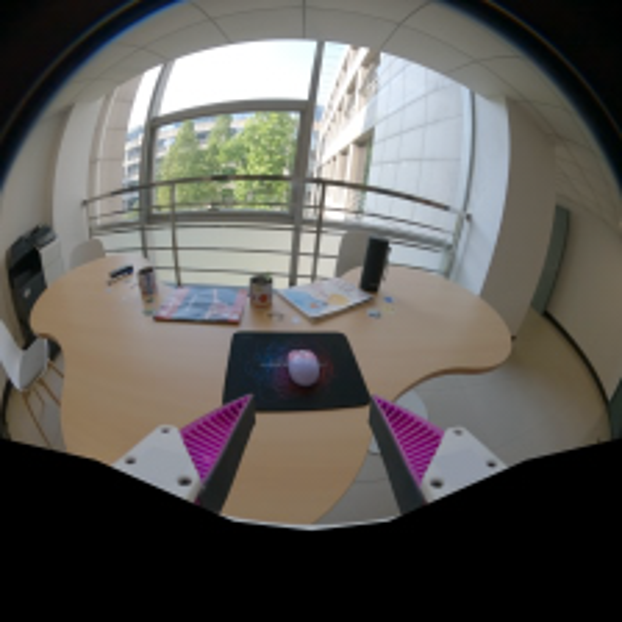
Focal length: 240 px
1. Which one is farther, camera-wise: the spot at (234, 387) or the spot at (309, 248)?
[A] the spot at (309, 248)
[B] the spot at (234, 387)
[A] the spot at (309, 248)
2. Distance of the spot at (309, 248) relative to the spot at (251, 123)?
[A] 1.96 meters
[B] 1.23 meters
[B] 1.23 meters
3. Between the spot at (251, 123) and the spot at (462, 220), which is at greater depth?
[A] the spot at (462, 220)
[B] the spot at (251, 123)
[A] the spot at (462, 220)
4. From the spot at (454, 223), how far is the spot at (162, 351)?
[A] 2.39 meters
[B] 1.53 meters
[A] 2.39 meters
5. Work out which of the spot at (162, 351) and the spot at (490, 442) is closer to the camera.
[A] the spot at (490, 442)
[B] the spot at (162, 351)
[B] the spot at (162, 351)
6. Tell me the distance between the spot at (234, 387) and the spot at (462, 220).
[A] 1.21 meters
[B] 2.34 meters
[B] 2.34 meters
7. Report the depth value at the spot at (454, 223).
[A] 3.74 meters
[B] 1.90 meters
[C] 7.39 meters
[D] 14.57 meters
[B] 1.90 meters
